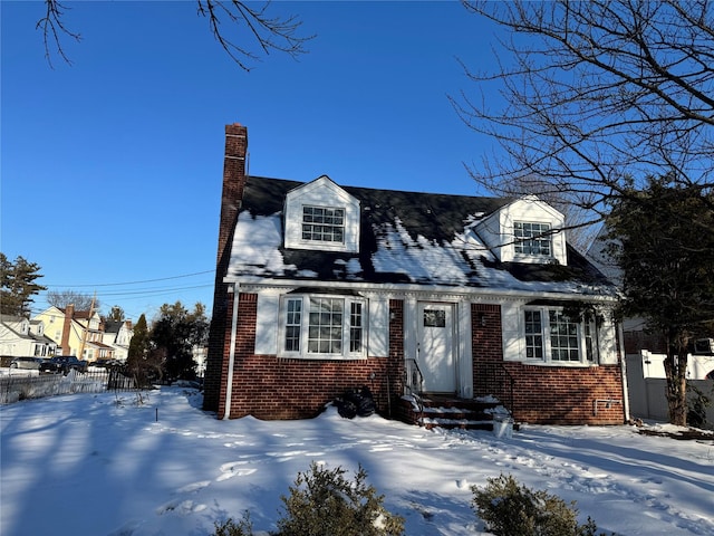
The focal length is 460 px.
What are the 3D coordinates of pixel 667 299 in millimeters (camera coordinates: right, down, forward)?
(6785, 694, 9969)

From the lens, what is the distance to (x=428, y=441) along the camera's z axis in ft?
26.4

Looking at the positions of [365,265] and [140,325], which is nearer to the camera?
[365,265]

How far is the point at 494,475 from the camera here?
223 inches

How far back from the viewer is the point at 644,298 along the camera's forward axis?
10586 millimetres

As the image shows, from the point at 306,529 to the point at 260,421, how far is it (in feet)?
24.0

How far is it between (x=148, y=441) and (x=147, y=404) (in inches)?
232

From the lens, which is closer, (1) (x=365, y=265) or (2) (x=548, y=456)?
(2) (x=548, y=456)

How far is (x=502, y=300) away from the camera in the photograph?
1179 centimetres

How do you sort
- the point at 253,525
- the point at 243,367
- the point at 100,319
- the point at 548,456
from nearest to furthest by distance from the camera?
1. the point at 253,525
2. the point at 548,456
3. the point at 243,367
4. the point at 100,319

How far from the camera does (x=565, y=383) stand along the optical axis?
1170 centimetres

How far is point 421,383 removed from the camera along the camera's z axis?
1084 centimetres

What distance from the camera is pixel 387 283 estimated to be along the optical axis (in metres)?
11.1

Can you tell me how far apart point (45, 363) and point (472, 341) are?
38.5 m

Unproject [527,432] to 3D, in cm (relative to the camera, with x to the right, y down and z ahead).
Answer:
(370, 358, 994)

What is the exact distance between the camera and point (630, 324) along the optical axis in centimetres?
2184

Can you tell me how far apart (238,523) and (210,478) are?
1642 mm

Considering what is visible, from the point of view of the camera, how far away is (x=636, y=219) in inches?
284

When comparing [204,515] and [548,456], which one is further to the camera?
[548,456]

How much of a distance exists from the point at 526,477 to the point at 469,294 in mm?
6198

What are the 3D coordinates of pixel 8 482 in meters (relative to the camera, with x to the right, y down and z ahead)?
(-3.85, 2.37, 5.04)

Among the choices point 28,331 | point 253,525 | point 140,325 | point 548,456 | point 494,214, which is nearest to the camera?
point 253,525

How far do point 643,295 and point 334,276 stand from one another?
7.22m
